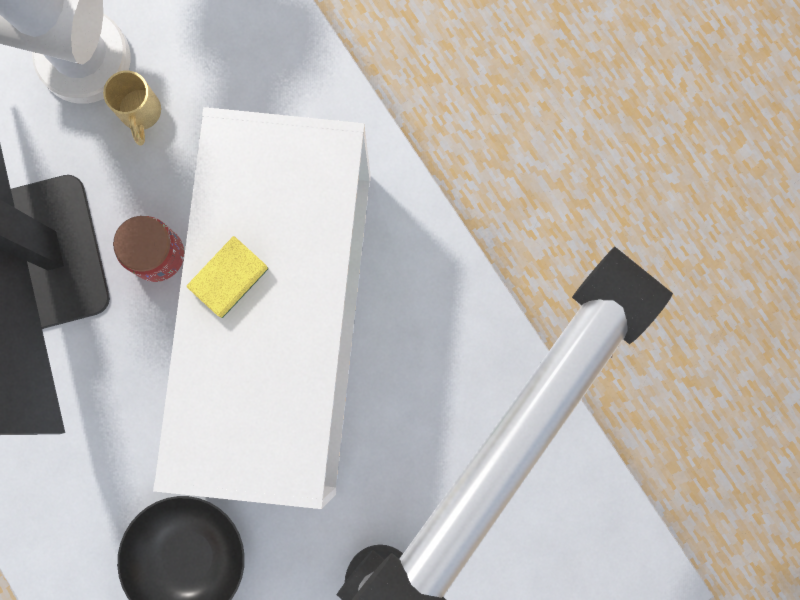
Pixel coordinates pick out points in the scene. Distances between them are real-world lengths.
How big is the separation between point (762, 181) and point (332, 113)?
1.20m

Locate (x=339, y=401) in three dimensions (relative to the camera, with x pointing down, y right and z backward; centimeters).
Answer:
(14.9, -8.9, -153.1)

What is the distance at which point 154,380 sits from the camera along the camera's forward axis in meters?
1.55

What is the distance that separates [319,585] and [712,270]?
125.7 centimetres

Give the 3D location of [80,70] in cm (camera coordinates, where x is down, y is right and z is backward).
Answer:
(-34.0, -47.4, -154.2)

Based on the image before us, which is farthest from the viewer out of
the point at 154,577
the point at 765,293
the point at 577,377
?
the point at 765,293

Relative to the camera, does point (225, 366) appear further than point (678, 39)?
No

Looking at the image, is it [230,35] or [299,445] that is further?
[230,35]

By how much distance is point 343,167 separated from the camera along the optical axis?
51.47 inches

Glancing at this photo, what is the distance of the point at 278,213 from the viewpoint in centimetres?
130.0

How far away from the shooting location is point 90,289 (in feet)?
5.10

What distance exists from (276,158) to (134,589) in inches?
25.69

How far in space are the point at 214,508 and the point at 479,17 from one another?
140.1 centimetres

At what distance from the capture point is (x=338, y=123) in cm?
131.4

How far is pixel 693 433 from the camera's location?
2289 millimetres

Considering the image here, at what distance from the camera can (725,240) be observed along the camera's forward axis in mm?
2342

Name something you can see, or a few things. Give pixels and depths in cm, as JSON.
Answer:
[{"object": "mug", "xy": [129, 97], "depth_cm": 159.7}, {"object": "sponge", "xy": [227, 277], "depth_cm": 126.2}]

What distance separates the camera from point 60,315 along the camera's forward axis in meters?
1.55
